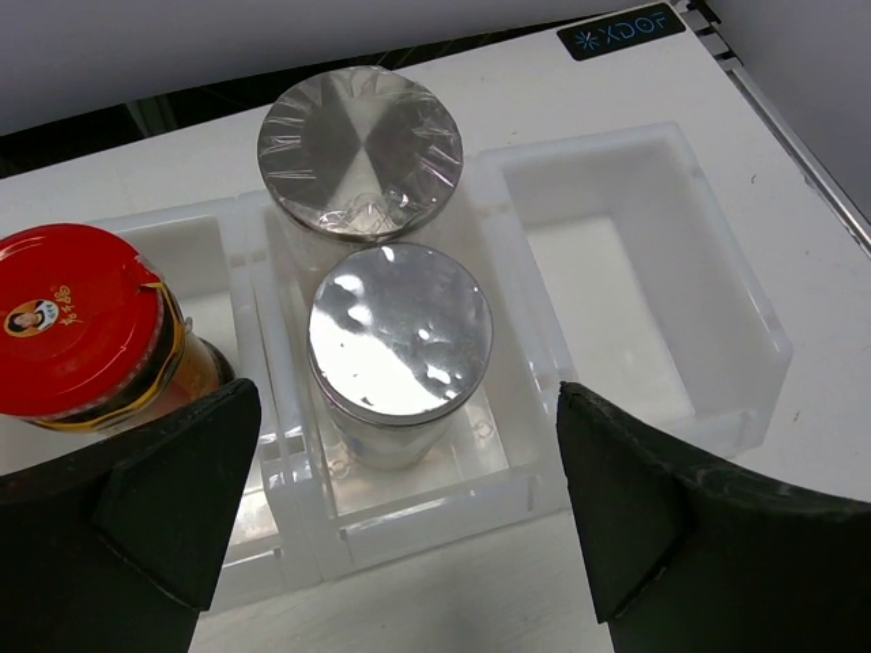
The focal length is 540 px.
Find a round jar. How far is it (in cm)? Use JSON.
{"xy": [400, 323], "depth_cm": 16.3}
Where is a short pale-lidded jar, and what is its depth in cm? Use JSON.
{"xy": [358, 146], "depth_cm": 17.6}
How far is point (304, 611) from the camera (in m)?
0.27
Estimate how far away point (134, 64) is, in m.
0.35
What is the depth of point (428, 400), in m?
0.16
